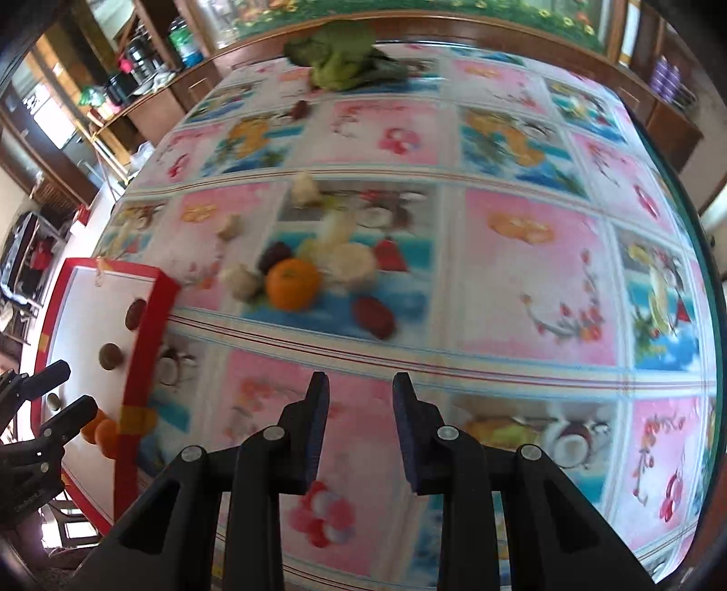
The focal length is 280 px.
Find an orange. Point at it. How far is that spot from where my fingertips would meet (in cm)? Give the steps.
Where the fingertips would meet: pixel (362, 384), depth ~ 12.9 cm
Orange: pixel (294, 280), depth ~ 15.8 cm
Forward = object depth - fingertip depth = 15.8 - 12.9 = 2.9 cm
Right of the fingertips ~ -3.9 cm
Down from the fingertips ~ -5.2 cm
Distance = sqrt(forward**2 + right**2 + down**2) = sqrt(2.9**2 + (-3.9)**2 + (-5.2)**2) = 7.1 cm
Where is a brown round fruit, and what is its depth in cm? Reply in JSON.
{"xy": [135, 313], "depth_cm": 19.5}
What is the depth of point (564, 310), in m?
0.150
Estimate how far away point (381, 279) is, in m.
0.178
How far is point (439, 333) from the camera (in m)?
0.160
